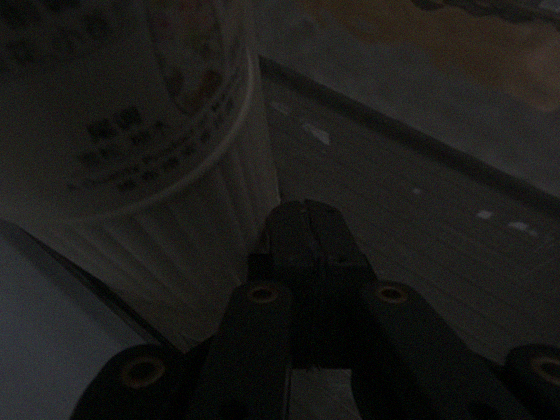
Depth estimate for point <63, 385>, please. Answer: Roughly 15.0cm from the viewpoint.
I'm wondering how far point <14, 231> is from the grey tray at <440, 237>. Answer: It comes to 20.3cm.
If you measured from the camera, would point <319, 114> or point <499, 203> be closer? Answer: The closer one is point <499, 203>.
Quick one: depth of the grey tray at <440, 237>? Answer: Approximately 17.1cm.
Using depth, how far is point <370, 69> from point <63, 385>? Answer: They're about 19.6cm apart.
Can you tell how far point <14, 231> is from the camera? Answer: Depth: 18.4cm.
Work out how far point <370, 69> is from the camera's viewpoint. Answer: The camera is 18.7cm from point <370, 69>.
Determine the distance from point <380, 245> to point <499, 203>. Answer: Roughly 5.9cm.
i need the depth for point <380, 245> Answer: Depth: 17.1cm.
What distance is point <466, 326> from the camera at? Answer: Point <466, 326> sits about 15.3cm away.
